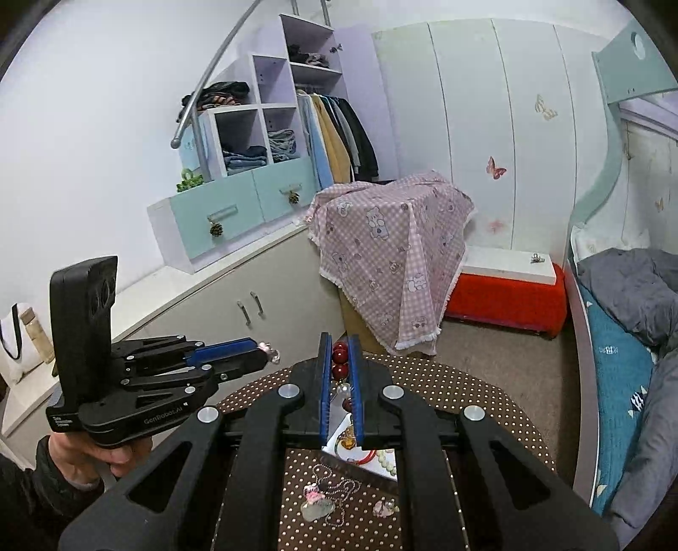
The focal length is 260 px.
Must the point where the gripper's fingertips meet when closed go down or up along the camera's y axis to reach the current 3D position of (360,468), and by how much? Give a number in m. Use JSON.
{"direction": "down", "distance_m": 0.162}

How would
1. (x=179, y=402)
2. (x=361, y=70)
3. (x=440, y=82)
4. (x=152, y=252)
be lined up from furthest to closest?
(x=361, y=70) → (x=440, y=82) → (x=152, y=252) → (x=179, y=402)

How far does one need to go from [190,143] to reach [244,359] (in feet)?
3.725

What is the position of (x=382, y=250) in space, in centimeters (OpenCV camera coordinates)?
(18.1, -10.5, 104.4)

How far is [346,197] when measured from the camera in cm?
116.3

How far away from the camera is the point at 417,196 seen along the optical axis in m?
0.990

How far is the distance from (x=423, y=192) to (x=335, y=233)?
0.429 meters

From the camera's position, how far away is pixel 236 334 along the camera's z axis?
0.904 m

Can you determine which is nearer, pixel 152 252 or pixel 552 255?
pixel 152 252

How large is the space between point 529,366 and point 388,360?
1119 millimetres

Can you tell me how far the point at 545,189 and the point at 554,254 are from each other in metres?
0.400

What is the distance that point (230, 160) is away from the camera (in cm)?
89.0

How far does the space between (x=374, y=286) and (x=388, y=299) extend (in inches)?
3.36

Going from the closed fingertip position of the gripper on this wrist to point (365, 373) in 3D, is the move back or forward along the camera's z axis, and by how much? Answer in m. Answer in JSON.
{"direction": "back", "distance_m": 0.045}

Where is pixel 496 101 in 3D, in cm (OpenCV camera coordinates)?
(87.6, -97.1, 100.2)

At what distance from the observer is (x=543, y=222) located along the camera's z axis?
45.90 inches

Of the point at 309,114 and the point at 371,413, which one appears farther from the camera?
the point at 309,114

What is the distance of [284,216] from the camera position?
3.766 ft

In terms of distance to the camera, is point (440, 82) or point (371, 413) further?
point (440, 82)

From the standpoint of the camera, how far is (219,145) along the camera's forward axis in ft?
2.745

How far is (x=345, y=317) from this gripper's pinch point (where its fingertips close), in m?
1.294

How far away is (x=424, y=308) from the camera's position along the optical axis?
0.975 m

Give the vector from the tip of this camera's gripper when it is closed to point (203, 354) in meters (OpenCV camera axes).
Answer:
(-0.101, 0.021, 0.041)

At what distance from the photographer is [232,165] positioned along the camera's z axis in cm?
90.8

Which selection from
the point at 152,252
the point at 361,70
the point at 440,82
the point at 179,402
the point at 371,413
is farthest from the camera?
the point at 361,70

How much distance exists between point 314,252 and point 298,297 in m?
0.217

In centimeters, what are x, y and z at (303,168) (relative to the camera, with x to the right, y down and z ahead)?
(-16.8, -51.9, 118.1)
